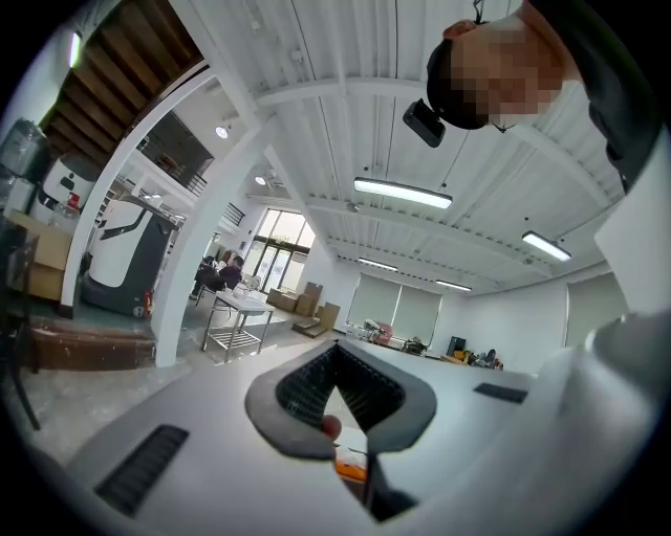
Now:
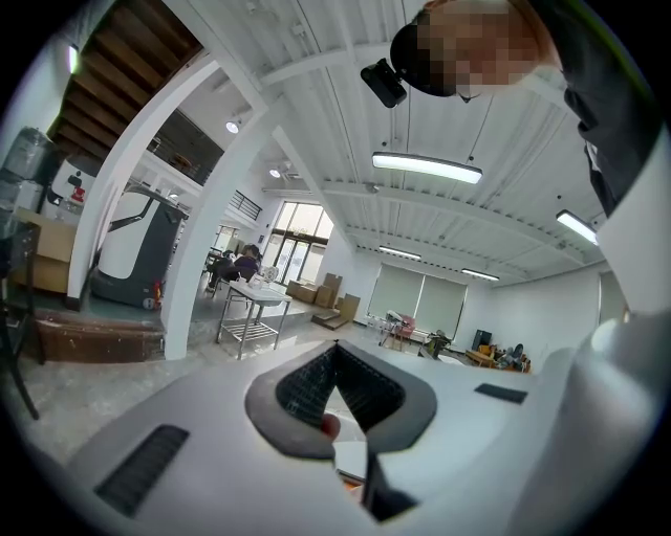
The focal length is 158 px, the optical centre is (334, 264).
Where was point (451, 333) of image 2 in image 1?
[427, 340]
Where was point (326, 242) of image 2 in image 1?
[308, 251]
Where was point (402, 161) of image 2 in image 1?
[381, 187]
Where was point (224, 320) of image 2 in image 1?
[210, 329]
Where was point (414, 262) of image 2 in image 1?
[392, 273]
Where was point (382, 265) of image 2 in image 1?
[361, 275]
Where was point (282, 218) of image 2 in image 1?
[265, 225]
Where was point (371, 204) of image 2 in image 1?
[352, 220]
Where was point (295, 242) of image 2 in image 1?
[276, 250]
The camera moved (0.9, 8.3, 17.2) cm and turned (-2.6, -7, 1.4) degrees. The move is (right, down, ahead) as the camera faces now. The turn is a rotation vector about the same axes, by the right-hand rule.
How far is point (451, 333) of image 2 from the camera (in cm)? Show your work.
In image 1: (427, 340)
Lens distortion: too large to triangulate
Depth by eye ~ 408.6 cm
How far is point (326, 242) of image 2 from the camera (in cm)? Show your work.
In image 1: (308, 251)
Lens distortion: small
Corrected for the turn = (308, 251) rotated by (2.6, 7, -1.4) degrees = (327, 244)
Disparity in y = 244 - 242 = 2 px, too small to triangulate
Depth by eye ~ 521.1 cm
